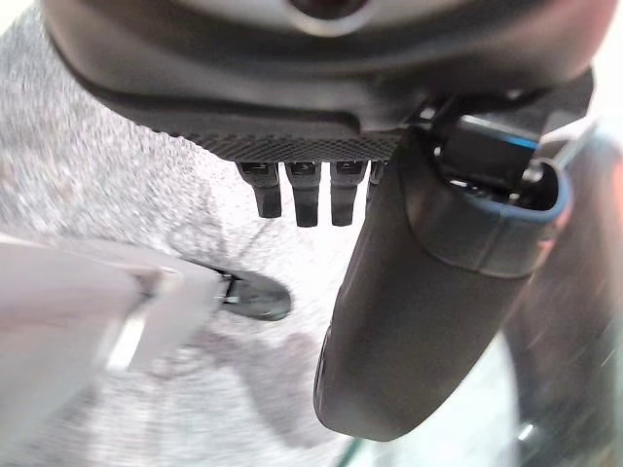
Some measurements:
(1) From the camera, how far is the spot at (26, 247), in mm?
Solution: 103 mm
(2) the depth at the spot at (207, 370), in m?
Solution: 0.458 m
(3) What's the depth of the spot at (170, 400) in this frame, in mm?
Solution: 441 mm
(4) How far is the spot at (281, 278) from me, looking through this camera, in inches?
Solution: 20.0 in
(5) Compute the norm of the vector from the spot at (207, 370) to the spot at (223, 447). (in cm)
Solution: 11.6 cm
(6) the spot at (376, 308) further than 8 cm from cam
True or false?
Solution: False
